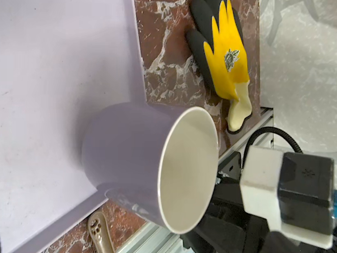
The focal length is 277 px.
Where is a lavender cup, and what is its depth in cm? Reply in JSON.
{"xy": [121, 151], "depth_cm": 20.9}
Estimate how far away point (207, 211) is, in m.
0.233
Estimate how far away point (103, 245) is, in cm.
28.4
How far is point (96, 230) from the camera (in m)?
0.282
